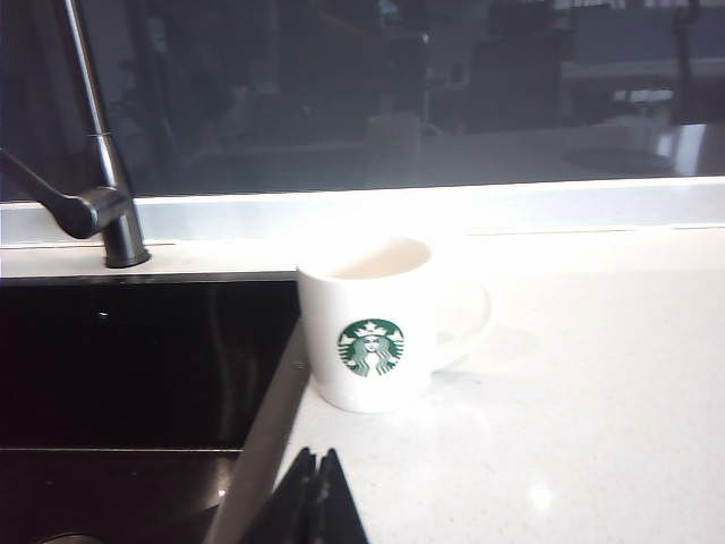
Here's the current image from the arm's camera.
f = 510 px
Where along the depth axis is the spot at 101,416, counting from the camera, in centimeters? Answer: ~56.5 cm
Could you work out the distance between the spot at 224,392 and the spot at 75,246, in centimeters? Answer: ~28.7 cm
Give an estimate of the distance between the spot at 59,178 and the spot at 101,416. Use centimeters. Answer: ~29.4 cm
Can you estimate how far the spot at 450,61 is from the spot at 554,519, in centimeters? Answer: ~47.2 cm
What depth does the camera see the spot at 224,392 at, in centimeters? Answer: ~54.4 cm
